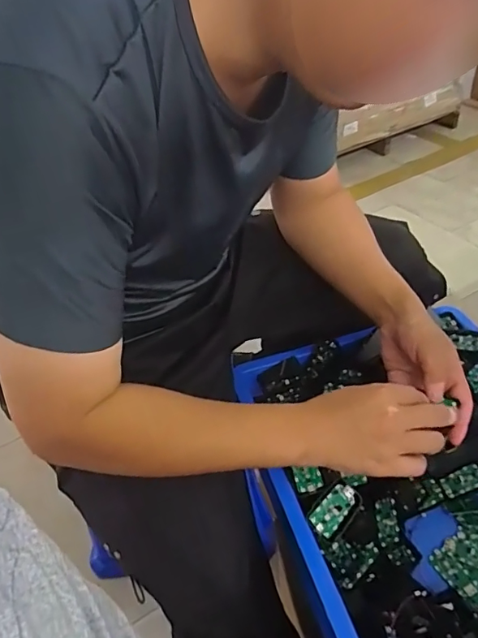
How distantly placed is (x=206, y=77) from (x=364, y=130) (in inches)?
89.17

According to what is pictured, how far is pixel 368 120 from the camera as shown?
238.6 centimetres

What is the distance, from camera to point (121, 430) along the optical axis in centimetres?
42.1

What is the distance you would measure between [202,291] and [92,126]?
1.035 ft

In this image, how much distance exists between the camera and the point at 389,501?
642 millimetres

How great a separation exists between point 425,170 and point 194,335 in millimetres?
2205

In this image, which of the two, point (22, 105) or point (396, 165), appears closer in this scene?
point (22, 105)

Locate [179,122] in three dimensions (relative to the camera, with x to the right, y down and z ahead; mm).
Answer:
(-46, -154, 384)

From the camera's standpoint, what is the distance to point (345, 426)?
0.461 m

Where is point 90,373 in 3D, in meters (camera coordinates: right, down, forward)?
(-0.125, 0.046, 0.412)

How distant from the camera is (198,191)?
437 millimetres

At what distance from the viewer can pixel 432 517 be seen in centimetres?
69.4

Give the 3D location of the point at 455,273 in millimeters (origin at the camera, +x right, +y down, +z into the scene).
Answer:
(764, -159, 1730)

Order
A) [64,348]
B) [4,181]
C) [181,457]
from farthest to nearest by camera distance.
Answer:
[181,457] → [64,348] → [4,181]

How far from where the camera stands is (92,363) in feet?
1.346

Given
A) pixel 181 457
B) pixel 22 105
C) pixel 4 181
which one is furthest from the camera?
pixel 181 457

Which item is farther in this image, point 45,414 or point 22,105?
point 45,414

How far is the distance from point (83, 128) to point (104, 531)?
0.465 m

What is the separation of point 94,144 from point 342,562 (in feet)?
1.686

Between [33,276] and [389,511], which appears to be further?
[389,511]

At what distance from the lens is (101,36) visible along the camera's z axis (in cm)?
31.5

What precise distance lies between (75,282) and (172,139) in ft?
0.452

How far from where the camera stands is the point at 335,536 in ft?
1.883
